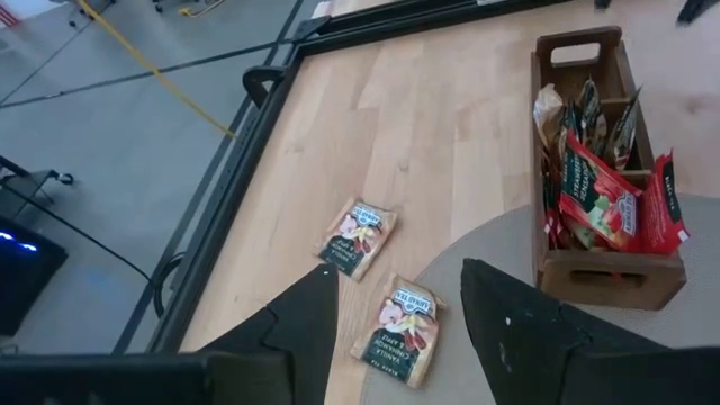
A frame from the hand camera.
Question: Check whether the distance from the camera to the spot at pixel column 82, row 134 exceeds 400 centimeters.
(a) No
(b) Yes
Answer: a

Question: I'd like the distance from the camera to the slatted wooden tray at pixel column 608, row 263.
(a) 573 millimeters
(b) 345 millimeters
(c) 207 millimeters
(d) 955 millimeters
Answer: c

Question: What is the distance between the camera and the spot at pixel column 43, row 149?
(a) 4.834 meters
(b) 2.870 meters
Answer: b

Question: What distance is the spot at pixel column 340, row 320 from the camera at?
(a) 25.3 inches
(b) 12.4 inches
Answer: b

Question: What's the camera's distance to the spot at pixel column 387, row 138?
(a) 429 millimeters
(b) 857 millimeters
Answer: a

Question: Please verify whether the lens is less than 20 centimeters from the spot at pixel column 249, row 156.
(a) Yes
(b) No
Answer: b

